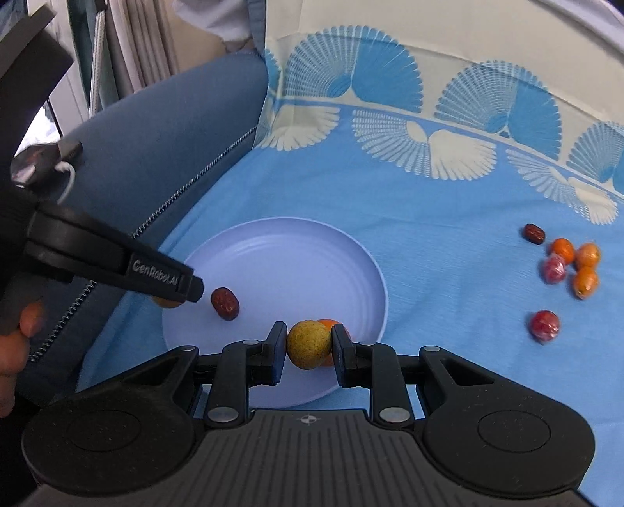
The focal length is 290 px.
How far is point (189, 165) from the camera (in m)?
0.353
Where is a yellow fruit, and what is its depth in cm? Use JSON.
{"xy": [308, 340], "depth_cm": 12.5}
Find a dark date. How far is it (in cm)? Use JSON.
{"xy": [226, 305], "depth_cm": 24.6}
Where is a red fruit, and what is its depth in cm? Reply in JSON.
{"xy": [553, 268], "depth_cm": 24.6}
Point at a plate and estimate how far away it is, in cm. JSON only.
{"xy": [289, 270], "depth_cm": 28.8}
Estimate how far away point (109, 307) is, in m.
0.247
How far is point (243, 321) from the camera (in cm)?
25.3
